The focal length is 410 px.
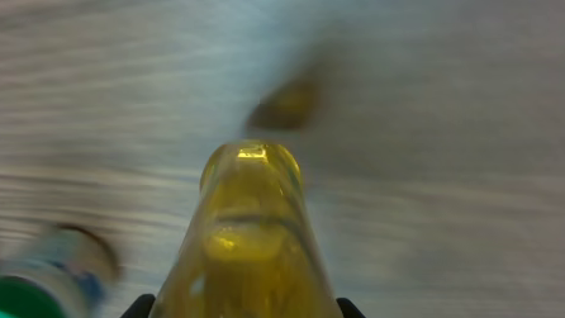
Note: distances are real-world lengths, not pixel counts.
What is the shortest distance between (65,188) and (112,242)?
0.05 meters

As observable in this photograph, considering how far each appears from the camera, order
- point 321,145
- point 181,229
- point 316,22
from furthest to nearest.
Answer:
point 181,229
point 321,145
point 316,22

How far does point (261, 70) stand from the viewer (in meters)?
0.23

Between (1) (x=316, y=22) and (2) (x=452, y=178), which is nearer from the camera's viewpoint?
(1) (x=316, y=22)

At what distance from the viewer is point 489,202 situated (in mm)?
244

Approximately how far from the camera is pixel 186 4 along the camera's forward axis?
0.22 meters

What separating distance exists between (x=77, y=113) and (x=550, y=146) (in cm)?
27.1

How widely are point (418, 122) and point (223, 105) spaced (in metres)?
0.11

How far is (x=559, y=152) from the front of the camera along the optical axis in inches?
9.16

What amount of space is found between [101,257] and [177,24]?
0.15 meters

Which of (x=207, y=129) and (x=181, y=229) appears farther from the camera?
(x=181, y=229)

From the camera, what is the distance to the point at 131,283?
27.8 centimetres

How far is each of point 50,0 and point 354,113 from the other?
0.595ft

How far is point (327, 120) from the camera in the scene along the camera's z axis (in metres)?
0.23

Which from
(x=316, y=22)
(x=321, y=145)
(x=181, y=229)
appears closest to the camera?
(x=316, y=22)

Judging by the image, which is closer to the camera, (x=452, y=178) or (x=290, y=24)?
(x=290, y=24)

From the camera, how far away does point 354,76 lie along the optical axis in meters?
0.23

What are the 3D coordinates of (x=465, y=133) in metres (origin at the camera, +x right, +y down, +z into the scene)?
(0.100, -0.014, 0.232)

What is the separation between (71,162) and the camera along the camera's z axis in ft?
0.83

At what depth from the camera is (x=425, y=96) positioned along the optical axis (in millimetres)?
227

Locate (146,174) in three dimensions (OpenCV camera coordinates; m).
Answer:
(-0.085, 0.010, 0.251)

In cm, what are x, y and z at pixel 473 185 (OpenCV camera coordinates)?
(10.9, 1.5, 24.2)

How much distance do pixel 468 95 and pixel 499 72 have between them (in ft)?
0.06
